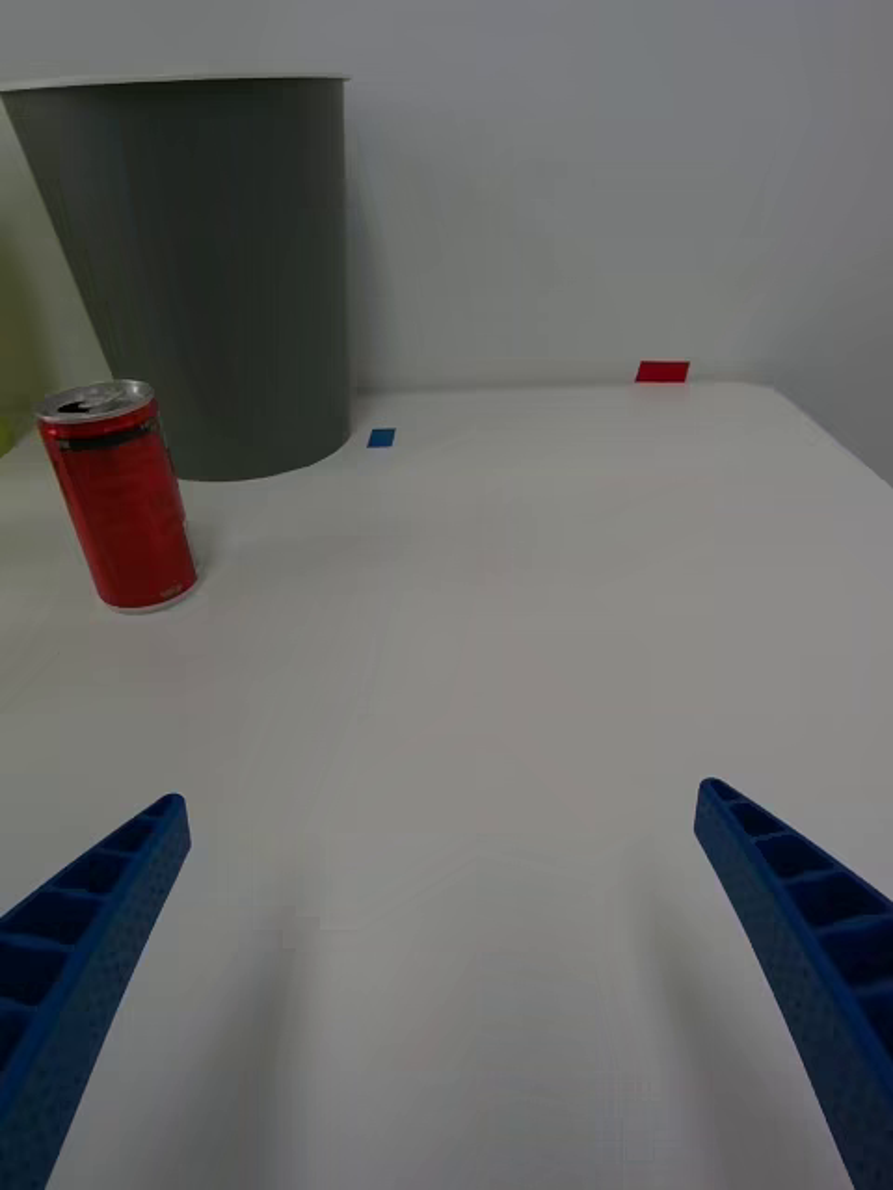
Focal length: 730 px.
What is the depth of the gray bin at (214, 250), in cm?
42.6
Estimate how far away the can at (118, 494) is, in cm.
35.2
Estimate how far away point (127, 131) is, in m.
0.370
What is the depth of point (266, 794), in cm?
26.8
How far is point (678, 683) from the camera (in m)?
0.312
